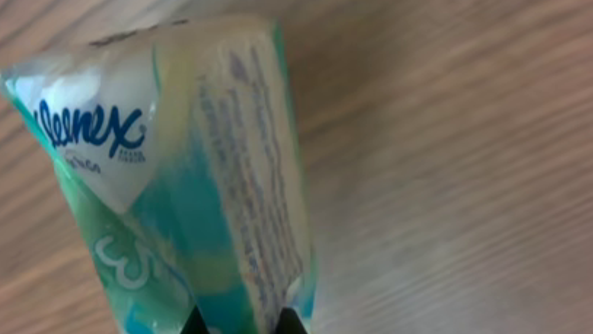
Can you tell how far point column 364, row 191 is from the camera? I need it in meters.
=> Estimated at 0.209 meters.
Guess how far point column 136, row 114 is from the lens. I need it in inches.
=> Point column 136, row 114 sits about 2.4 inches away.
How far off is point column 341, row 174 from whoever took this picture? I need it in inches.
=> Its depth is about 8.1 inches.
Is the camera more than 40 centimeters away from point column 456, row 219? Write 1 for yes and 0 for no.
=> 0
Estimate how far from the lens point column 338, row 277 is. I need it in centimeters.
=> It's roughly 22.3 centimeters from the lens.
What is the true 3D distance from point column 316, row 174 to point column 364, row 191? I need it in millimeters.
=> approx 23 millimeters
